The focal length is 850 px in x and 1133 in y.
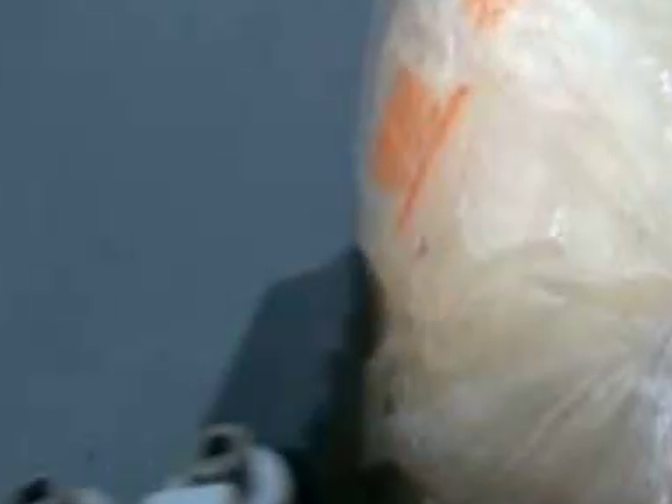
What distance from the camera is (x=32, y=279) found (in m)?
0.14

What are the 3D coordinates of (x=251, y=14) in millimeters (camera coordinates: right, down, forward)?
(-14, -33, 164)

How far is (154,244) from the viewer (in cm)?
13.7

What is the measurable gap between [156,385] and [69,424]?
1.3cm

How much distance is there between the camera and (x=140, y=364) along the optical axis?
12.8 centimetres

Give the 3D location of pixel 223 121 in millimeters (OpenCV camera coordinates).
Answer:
(-17, -16, 149)

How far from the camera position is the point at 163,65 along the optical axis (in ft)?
0.52

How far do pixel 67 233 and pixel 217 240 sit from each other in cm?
2.3

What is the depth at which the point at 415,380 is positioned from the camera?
0.10m

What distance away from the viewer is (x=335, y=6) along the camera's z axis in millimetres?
162

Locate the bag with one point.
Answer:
(620,245)

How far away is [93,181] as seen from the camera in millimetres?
146

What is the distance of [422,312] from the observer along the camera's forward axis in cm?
9.8
